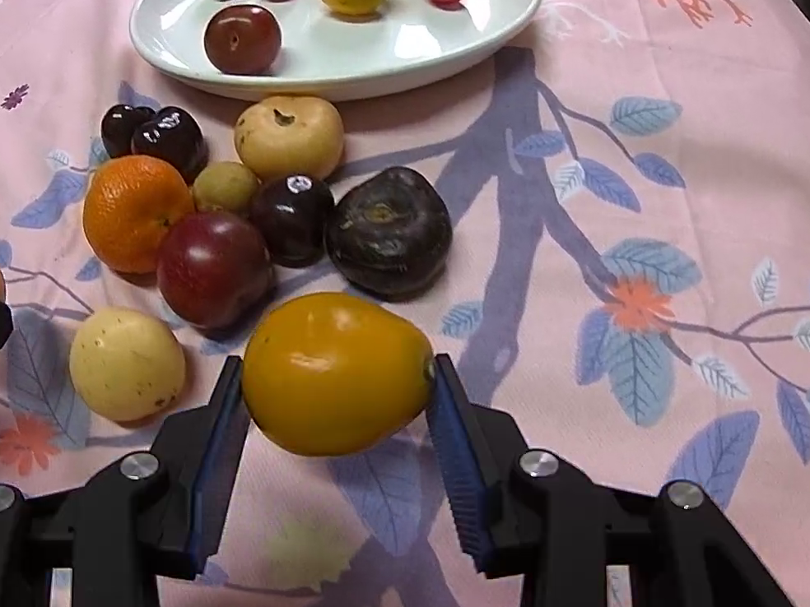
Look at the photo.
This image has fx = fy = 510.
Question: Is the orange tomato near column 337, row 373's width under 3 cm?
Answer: nope

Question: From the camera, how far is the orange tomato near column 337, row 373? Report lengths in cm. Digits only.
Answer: 9.8

